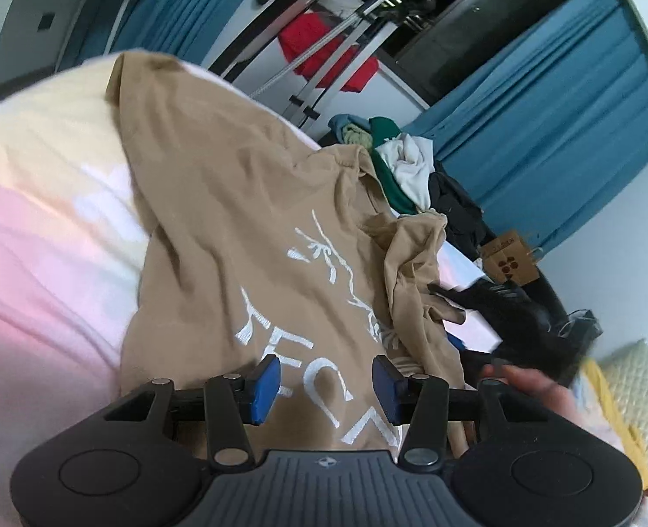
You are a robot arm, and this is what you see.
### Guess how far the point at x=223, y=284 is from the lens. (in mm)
182

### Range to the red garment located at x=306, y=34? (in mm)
954

